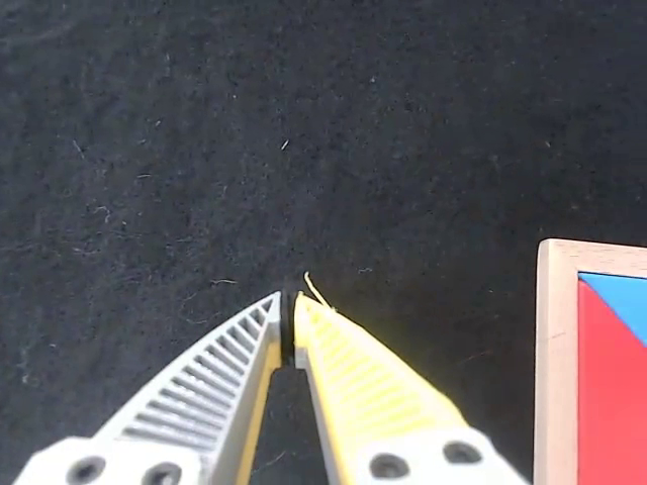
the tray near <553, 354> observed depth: 143mm
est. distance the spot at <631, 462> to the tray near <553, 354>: 38mm
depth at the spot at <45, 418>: 149mm
